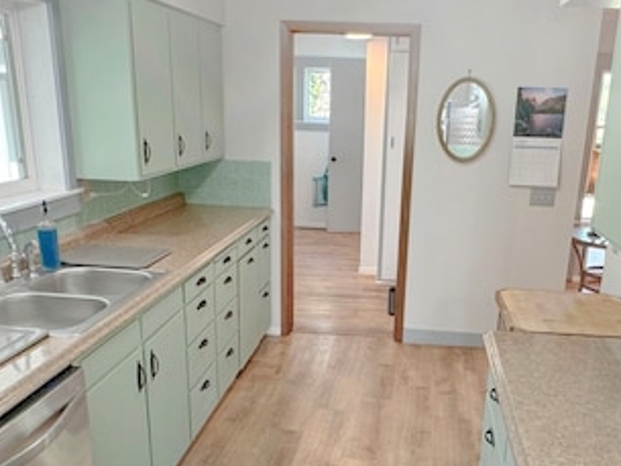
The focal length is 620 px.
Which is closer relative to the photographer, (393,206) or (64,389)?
(64,389)

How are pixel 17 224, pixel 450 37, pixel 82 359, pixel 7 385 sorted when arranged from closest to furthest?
1. pixel 7 385
2. pixel 82 359
3. pixel 17 224
4. pixel 450 37

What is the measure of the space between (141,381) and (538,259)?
2.95 metres

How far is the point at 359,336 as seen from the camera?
4715 mm

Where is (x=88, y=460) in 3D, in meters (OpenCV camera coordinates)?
(-0.71, 0.74, 1.99)

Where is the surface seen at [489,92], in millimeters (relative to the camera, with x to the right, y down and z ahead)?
(1199, -910, 4170)

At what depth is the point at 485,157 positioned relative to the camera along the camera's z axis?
4252 millimetres

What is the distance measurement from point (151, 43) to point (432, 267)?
7.61ft

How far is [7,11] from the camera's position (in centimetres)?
303

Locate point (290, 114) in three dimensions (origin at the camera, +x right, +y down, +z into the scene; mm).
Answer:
(-121, -788, 4459)

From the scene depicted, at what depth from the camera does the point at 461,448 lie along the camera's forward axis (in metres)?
3.11

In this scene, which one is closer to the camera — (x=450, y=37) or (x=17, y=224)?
(x=17, y=224)

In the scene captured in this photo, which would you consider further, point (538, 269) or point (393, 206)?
point (393, 206)

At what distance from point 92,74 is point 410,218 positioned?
222cm

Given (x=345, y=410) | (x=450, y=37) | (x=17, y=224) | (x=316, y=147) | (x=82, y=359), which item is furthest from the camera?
(x=316, y=147)

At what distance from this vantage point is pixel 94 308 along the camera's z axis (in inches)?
98.4

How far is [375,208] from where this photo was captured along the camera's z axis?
20.6 ft

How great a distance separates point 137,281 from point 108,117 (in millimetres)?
897

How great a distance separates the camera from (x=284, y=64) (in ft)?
14.4

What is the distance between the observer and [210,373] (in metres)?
3.30

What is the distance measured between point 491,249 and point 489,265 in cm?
12

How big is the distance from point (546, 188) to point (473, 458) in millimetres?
2037

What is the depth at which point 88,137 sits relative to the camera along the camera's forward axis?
10.5ft
